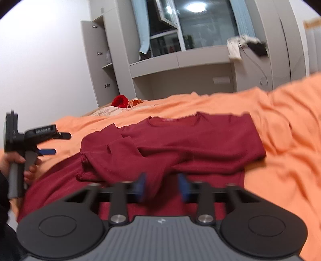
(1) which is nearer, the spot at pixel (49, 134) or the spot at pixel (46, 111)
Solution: The closer one is the spot at pixel (49, 134).
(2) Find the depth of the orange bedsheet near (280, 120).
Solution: 0.28 m or so.
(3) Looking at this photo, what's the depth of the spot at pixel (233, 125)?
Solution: It's roughly 0.32 m from the lens.
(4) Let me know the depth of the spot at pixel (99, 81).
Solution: About 2.01 m from the camera.
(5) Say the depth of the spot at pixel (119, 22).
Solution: The spot at pixel (119, 22) sits about 1.58 m away.
